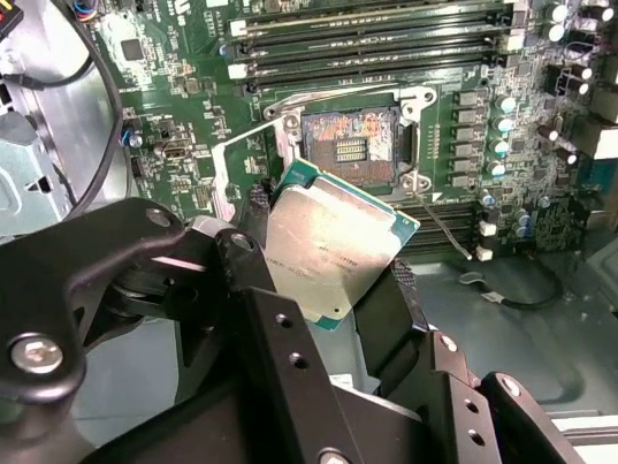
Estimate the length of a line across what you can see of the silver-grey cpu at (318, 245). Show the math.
True size ≈ 4.2 cm
Opposite edges: (268, 218), (377, 278)
Size in the image = √((377 − 268)² + (278 − 218)²) = 124 px
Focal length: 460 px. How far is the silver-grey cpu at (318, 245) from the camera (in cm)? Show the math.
Depth = focal length × true size ÷ size in the image = 460 × 4.2 ÷ 124 = 15.6 cm
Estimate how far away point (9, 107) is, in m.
0.277
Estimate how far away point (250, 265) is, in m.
0.107
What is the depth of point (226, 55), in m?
0.243
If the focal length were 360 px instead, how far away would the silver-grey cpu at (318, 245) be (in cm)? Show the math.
Depth = focal length × true size ÷ size in the image = 360 × 4.2 ÷ 124 = 12.2 cm
